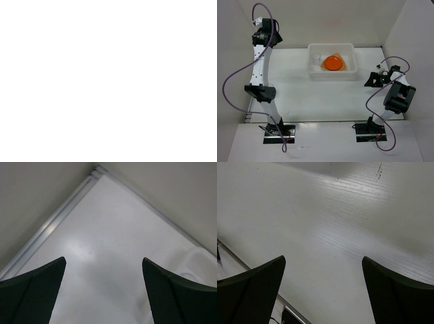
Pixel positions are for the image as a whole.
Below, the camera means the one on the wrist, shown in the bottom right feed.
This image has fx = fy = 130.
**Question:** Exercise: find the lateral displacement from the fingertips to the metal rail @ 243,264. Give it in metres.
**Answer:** Left by 0.291m.

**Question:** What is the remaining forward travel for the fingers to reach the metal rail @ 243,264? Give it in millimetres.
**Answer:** About 151mm.

